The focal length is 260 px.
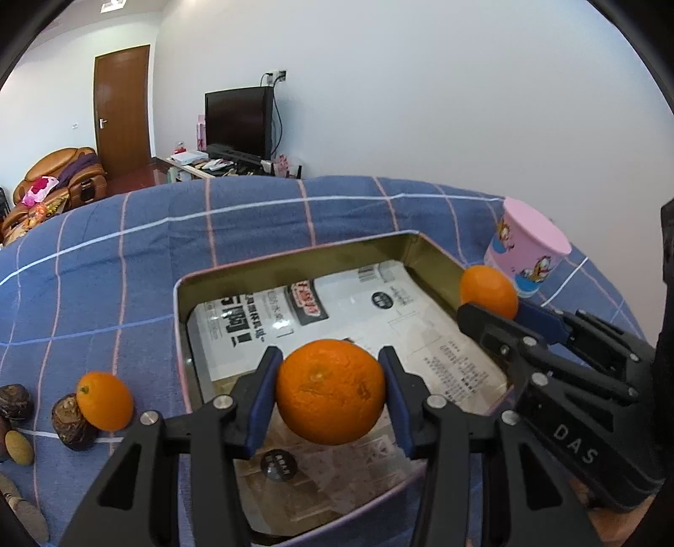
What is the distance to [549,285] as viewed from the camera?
25.4cm

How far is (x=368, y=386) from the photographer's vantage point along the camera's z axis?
9.0cm

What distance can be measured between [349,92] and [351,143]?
0.860ft

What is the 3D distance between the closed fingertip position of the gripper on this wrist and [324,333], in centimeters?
5.0

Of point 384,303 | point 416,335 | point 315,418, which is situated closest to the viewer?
point 315,418

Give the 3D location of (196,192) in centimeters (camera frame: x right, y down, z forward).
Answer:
(-12.3, -8.8, 20.5)

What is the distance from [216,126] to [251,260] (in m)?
1.837

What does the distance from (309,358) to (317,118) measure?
1.370 metres

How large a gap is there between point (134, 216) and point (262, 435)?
22.3cm

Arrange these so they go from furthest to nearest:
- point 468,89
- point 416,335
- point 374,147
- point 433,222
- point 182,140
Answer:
point 182,140
point 374,147
point 468,89
point 433,222
point 416,335

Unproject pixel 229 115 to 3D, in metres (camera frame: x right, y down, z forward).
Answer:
(-0.641, -1.107, 1.290)

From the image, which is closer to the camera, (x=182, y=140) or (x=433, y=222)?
(x=433, y=222)

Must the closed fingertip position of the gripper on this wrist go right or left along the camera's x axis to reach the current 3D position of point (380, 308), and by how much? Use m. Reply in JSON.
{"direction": "right", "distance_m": 0.041}

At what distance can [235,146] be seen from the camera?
4.613ft

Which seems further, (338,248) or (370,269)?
(370,269)

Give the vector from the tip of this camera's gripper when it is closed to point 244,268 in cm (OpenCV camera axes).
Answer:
(-5.5, -4.7, 3.1)

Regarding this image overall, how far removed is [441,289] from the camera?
21.3 cm

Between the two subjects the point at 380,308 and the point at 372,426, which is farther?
the point at 380,308

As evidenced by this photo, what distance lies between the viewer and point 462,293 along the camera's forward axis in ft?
0.437

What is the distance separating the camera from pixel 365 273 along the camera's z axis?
0.734 feet

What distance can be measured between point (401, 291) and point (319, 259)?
0.082 m

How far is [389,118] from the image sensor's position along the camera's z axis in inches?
35.81

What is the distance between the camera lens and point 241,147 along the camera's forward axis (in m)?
1.371

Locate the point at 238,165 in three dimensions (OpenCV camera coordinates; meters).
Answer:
(-0.553, -0.745, 1.378)

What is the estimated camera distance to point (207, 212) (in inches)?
7.98

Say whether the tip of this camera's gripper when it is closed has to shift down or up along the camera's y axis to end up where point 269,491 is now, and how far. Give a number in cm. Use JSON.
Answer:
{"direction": "down", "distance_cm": 6.7}

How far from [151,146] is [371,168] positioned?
3.817 m
